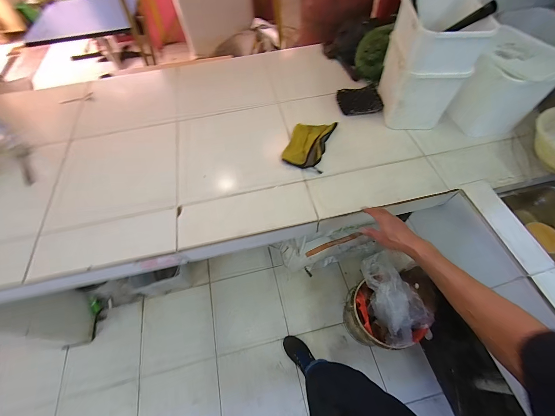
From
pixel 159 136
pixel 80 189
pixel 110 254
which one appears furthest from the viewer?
pixel 159 136

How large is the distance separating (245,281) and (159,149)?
92.3 centimetres

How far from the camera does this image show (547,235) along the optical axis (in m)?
0.817

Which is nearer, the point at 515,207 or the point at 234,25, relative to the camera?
the point at 515,207

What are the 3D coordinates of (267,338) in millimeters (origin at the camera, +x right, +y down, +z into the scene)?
(-55, 709, 1334)

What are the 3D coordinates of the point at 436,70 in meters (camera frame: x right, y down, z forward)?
(0.432, -0.372, 0.667)

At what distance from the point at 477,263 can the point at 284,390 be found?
1.043 meters

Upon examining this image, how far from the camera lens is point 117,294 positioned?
52.69 inches

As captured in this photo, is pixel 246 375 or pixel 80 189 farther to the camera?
pixel 246 375

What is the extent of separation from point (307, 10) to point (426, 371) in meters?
1.905

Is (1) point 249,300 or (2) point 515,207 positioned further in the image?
(1) point 249,300

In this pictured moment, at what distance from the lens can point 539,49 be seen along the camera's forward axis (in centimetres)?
68.8

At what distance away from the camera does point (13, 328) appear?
1.357 m

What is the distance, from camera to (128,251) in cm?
68.5

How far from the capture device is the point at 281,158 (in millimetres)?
810

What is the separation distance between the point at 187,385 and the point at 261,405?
38.9 centimetres

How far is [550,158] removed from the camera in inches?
28.30

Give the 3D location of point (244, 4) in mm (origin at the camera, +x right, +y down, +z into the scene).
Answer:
(-293, -1798, 2175)

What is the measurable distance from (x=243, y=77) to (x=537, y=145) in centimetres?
108.7

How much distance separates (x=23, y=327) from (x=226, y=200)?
1.547m

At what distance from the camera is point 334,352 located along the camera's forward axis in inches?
51.55

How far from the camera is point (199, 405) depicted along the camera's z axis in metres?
1.205

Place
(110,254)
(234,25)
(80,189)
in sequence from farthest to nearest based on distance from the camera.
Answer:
(234,25)
(80,189)
(110,254)
